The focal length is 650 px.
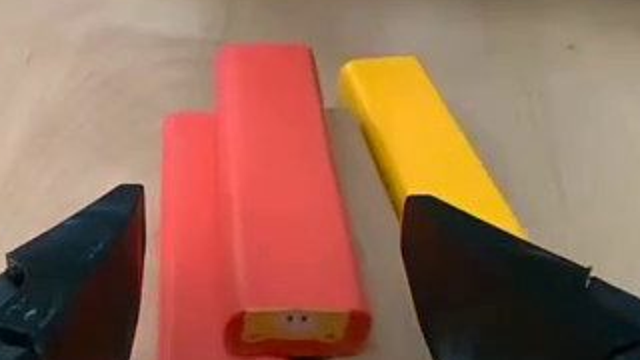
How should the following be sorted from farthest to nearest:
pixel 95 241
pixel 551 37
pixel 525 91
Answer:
pixel 551 37 > pixel 525 91 > pixel 95 241

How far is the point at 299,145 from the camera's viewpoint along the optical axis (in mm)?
133

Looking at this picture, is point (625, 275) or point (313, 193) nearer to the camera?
point (313, 193)

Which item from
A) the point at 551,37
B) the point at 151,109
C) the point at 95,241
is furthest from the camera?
the point at 551,37

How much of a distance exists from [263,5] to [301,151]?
103mm

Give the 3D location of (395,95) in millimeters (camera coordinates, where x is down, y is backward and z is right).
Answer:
(-21, -164, 18)

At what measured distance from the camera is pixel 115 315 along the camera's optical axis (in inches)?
3.32

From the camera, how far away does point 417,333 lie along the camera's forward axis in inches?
4.82

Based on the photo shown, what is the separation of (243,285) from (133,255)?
0.073 ft

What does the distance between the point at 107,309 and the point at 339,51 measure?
14.1 cm

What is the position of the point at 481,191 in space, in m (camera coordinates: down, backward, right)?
(0.002, -0.144, 0.033)

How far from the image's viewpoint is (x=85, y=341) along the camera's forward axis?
7.2cm

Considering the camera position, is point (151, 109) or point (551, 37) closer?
point (151, 109)

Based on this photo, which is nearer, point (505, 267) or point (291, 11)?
point (505, 267)

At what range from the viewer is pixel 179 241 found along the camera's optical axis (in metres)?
0.125

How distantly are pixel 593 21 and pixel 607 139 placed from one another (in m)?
0.064

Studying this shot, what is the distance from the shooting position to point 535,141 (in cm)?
18.6

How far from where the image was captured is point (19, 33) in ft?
0.628

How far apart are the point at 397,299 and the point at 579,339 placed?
5.8 cm

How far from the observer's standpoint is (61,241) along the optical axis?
8.1cm

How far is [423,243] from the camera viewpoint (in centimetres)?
10.1

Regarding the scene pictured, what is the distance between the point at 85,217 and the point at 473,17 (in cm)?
17.3

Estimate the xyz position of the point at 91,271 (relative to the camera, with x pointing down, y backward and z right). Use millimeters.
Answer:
(11, -74, -27)
